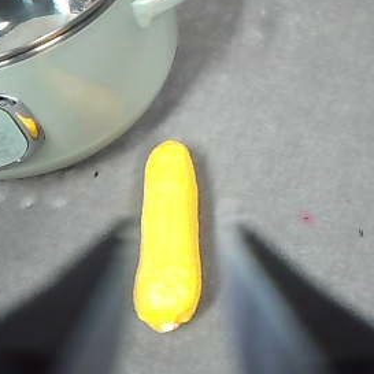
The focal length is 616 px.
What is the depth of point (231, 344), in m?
0.381
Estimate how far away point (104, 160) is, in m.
0.474
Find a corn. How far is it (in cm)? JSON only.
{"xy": [170, 233], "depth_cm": 39.0}
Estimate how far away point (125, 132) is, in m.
0.462
